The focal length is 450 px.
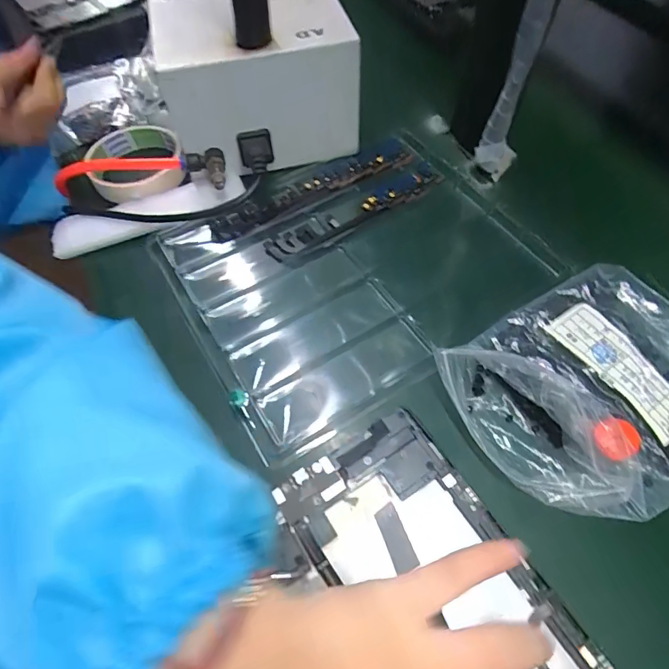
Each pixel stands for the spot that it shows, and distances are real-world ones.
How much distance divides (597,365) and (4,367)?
1.045ft

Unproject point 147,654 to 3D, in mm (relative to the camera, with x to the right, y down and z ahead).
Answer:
(-52, 89, 124)

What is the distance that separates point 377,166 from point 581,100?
63.6cm

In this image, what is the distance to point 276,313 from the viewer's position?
0.332 meters

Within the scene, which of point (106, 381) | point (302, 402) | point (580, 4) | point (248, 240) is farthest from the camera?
point (580, 4)

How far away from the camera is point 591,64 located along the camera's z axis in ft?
2.480

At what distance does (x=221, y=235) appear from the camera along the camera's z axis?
37.3 centimetres

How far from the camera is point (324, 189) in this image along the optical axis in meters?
0.393

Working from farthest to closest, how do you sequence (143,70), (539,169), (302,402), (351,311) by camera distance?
1. (539,169)
2. (143,70)
3. (351,311)
4. (302,402)

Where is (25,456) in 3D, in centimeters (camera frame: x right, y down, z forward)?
(-10.0, 3.9, 14.4)

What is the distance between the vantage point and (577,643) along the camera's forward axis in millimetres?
206

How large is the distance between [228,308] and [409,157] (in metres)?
0.227

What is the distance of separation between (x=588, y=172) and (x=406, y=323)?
844 millimetres

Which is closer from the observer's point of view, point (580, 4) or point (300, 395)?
point (300, 395)

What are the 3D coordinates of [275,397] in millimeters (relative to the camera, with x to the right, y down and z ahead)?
(-39, 42, 298)

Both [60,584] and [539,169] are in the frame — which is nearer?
[60,584]

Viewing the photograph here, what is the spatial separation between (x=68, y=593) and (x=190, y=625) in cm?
3.5

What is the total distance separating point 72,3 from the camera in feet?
1.967

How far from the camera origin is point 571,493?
253mm

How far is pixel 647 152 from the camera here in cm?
87.4

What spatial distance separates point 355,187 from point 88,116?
12.17 inches

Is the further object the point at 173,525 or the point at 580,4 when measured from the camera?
the point at 580,4

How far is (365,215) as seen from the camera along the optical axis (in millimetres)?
381
